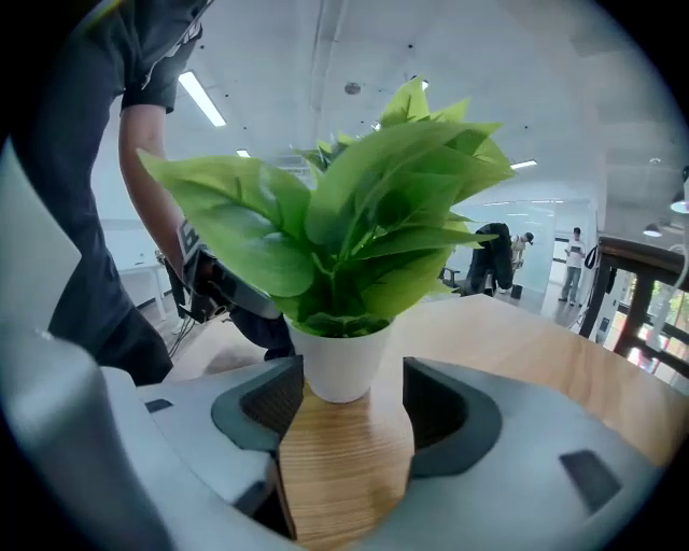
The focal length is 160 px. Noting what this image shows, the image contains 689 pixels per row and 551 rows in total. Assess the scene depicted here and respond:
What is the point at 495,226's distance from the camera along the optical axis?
1194 mm

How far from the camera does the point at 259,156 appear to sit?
3.547m
